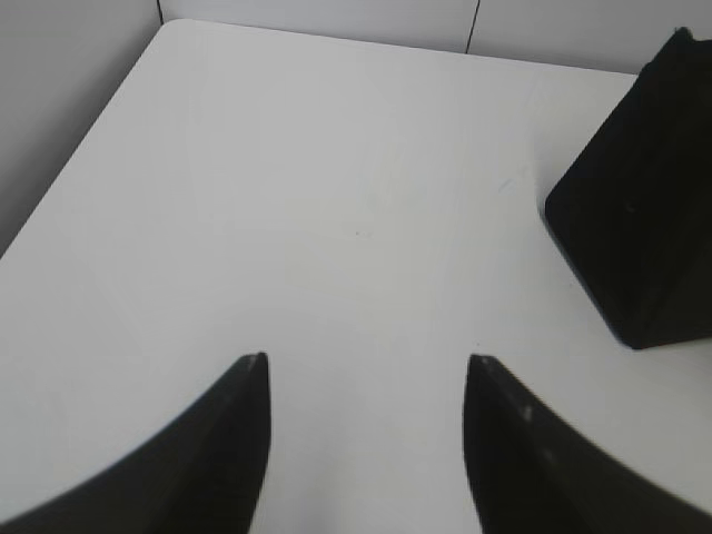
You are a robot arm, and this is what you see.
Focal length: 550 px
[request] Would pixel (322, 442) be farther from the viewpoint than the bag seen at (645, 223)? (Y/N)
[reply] N
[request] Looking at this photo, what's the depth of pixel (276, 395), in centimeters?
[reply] Its depth is about 36.3 cm.
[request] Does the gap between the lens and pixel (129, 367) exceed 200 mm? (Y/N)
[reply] Y
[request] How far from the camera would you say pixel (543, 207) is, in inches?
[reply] It's about 19.9 in away.
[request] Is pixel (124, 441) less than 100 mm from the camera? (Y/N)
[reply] N
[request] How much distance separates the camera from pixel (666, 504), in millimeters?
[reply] I'd estimate 68 mm.
